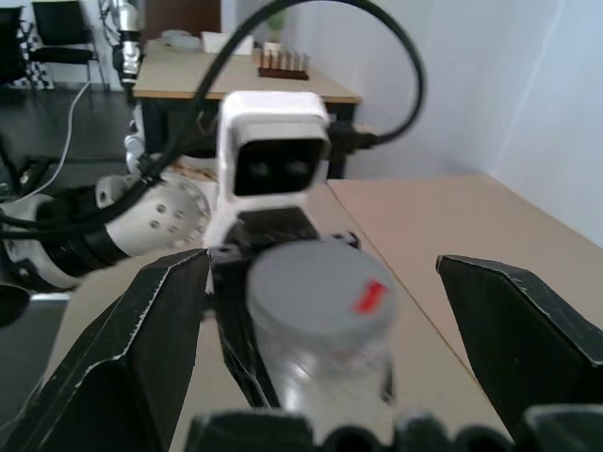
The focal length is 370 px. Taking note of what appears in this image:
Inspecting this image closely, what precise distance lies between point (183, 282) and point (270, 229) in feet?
0.31

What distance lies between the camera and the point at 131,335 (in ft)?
0.20

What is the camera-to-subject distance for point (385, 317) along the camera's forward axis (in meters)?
0.11

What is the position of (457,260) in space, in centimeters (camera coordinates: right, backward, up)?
(4.2, -9.6, -0.9)

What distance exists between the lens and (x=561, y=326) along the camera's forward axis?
0.06m

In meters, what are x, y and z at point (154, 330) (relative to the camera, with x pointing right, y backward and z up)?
(-0.025, -0.067, -0.019)

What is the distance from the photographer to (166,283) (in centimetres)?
7.4

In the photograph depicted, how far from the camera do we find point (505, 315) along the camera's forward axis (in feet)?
0.25

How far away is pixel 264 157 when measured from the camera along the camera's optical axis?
0.16m

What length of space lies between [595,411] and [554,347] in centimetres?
1.4

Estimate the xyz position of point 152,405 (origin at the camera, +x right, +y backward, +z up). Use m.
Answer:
(-0.025, -0.064, -0.031)

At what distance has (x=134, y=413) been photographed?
6.2 cm

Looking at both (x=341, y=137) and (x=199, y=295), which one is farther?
(x=341, y=137)

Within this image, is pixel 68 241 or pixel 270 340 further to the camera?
pixel 68 241

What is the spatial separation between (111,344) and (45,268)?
0.797 ft

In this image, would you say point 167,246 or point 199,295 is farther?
point 167,246

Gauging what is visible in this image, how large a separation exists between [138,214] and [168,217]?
18 millimetres

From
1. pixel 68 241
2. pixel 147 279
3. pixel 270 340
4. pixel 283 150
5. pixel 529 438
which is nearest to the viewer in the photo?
pixel 529 438

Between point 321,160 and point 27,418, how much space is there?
5.75 inches

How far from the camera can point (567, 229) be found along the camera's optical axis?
0.71 m

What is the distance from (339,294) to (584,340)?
67 mm

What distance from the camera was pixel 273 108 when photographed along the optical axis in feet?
0.53

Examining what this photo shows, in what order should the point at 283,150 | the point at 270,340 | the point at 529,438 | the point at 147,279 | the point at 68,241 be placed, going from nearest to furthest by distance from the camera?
1. the point at 529,438
2. the point at 147,279
3. the point at 270,340
4. the point at 283,150
5. the point at 68,241
